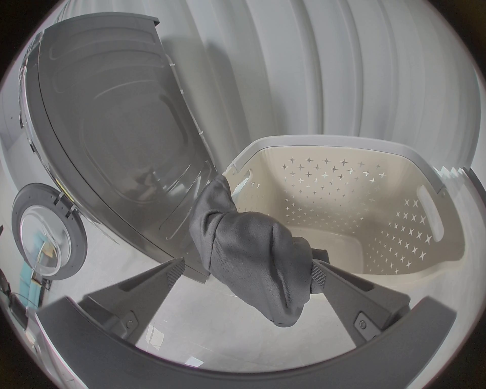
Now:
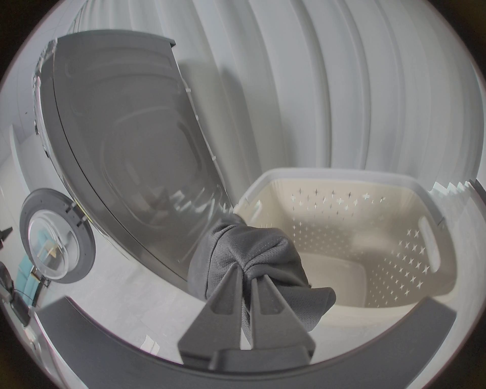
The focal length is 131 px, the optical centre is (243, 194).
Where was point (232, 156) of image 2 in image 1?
[221, 132]
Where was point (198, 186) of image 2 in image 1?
[185, 160]
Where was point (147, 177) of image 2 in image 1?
[129, 150]
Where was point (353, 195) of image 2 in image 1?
[348, 163]
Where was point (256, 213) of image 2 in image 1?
[245, 181]
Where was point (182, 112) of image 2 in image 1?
[165, 85]
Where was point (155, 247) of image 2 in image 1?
[141, 225]
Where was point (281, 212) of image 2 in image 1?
[273, 183]
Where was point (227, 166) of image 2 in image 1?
[215, 142]
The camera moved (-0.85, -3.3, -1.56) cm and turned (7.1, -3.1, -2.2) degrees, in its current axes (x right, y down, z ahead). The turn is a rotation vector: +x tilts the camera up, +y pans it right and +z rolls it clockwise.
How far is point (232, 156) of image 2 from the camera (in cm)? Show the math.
Match in image 1: (221, 132)
Lens distortion: small
With the camera's turn undone = (221, 132) rotated by (-7.1, 3.1, 2.2) degrees = (231, 151)
Shift in y = 151 - 156 = -5 px, too small to triangulate
Estimated depth: about 62.7 cm
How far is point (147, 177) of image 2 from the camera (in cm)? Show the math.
Match in image 1: (129, 150)
Lens distortion: too large to triangulate
Estimated depth: about 24.0 cm
